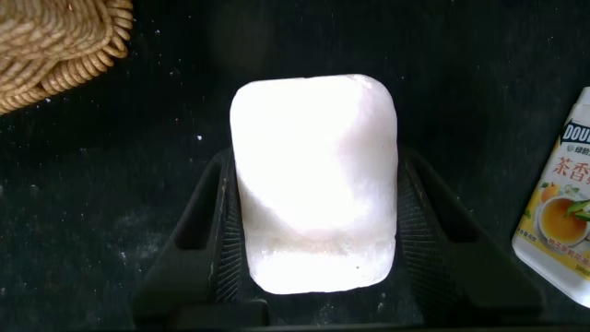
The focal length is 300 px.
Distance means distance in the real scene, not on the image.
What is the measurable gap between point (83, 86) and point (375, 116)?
110mm

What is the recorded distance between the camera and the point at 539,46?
4.72 inches

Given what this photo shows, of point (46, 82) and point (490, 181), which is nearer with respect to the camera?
point (46, 82)

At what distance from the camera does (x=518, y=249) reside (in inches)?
5.39

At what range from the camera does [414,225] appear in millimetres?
98

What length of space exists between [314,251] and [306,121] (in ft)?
0.160

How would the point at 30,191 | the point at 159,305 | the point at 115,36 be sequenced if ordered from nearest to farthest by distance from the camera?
the point at 159,305 < the point at 115,36 < the point at 30,191

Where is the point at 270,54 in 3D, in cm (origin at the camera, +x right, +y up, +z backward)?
(-0.7, 4.2, -11.4)

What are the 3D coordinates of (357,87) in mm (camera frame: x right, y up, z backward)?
(23, 26, -101)

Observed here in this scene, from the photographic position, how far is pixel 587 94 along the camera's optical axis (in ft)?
0.394

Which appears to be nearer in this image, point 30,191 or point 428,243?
point 428,243

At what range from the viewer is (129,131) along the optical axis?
118 millimetres

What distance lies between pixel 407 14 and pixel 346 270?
0.101m

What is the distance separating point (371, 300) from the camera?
146mm

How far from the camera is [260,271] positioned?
114mm

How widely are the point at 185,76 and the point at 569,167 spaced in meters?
0.159

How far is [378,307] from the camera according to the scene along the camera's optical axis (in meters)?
0.147

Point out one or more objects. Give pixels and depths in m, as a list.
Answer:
- plain white rounded bar (316, 180): 0.105 m
